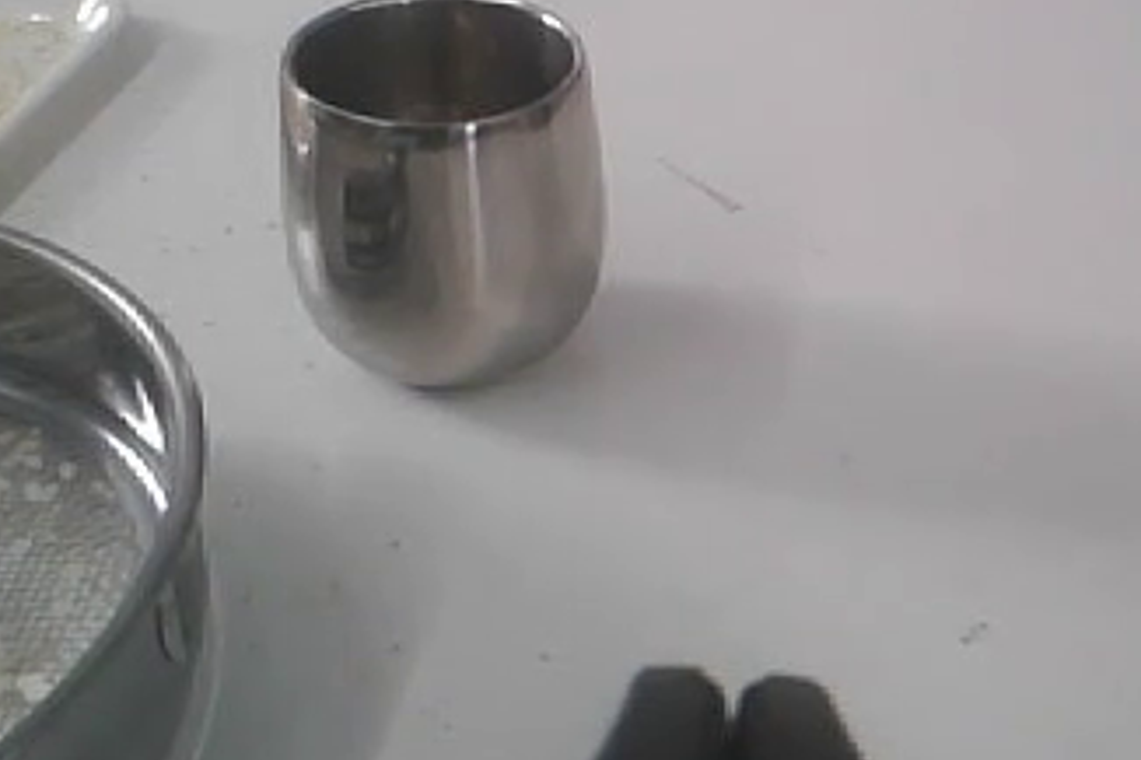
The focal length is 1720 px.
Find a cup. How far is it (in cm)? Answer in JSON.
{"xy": [446, 194], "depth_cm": 38.3}
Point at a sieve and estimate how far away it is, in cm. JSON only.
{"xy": [75, 726], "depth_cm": 28.8}
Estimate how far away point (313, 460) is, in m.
0.411
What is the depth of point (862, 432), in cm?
42.5
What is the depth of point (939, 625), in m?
0.371
